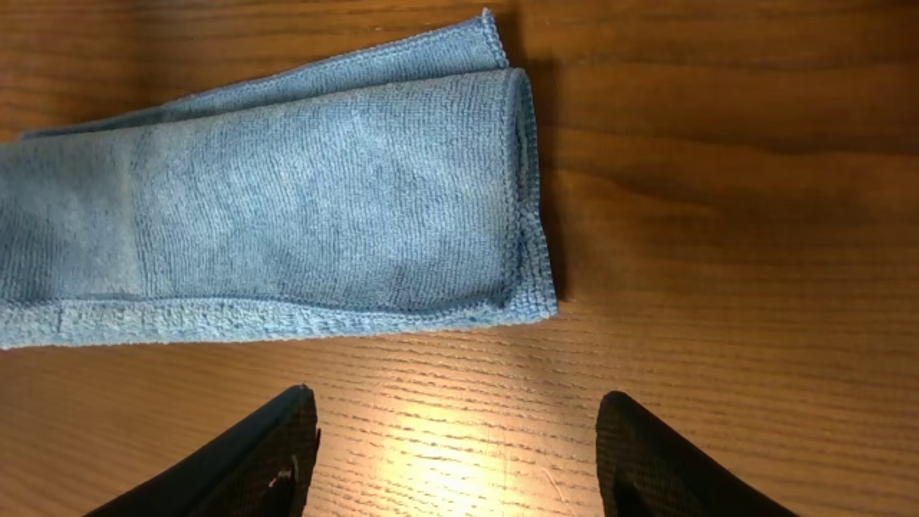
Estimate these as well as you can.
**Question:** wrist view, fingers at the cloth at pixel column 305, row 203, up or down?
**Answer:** Up

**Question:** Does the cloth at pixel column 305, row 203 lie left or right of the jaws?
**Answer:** Left

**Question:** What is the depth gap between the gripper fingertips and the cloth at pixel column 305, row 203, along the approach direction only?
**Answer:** 10.2 cm

